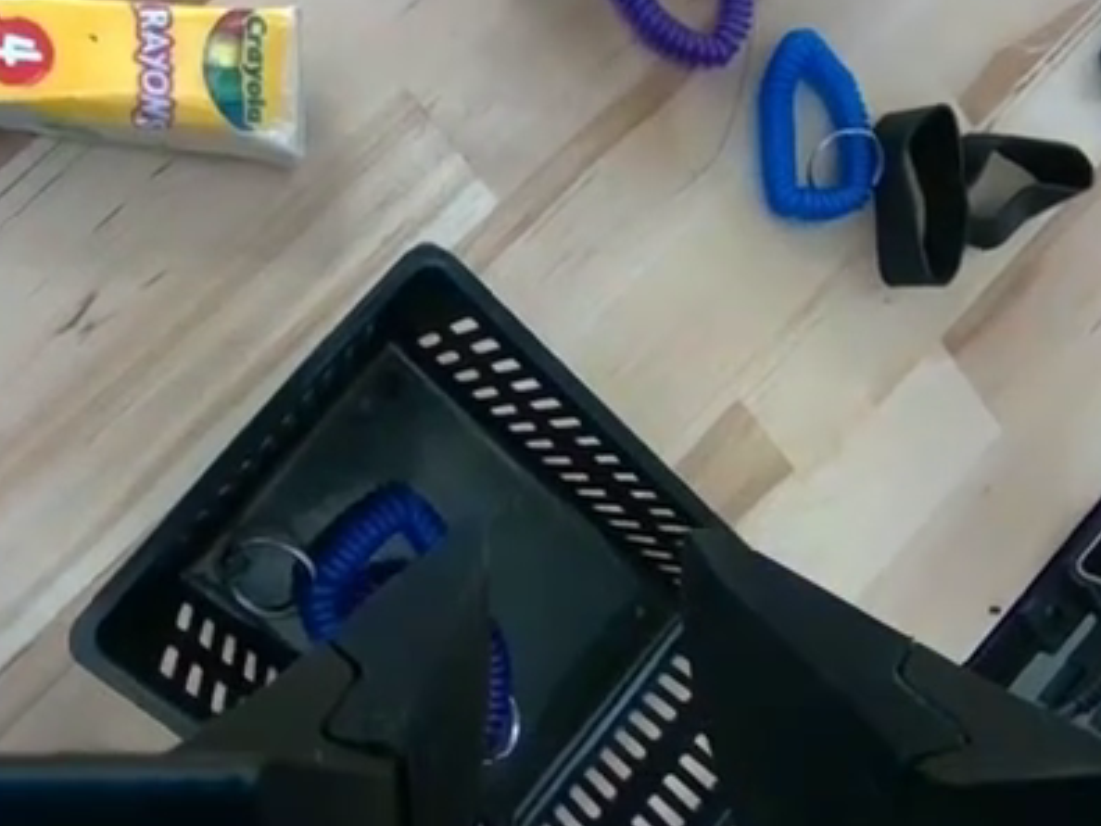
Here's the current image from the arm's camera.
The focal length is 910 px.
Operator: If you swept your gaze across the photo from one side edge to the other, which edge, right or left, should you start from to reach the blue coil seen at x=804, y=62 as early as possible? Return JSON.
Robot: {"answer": "right"}
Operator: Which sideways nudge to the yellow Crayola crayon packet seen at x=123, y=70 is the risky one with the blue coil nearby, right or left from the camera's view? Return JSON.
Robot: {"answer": "right"}
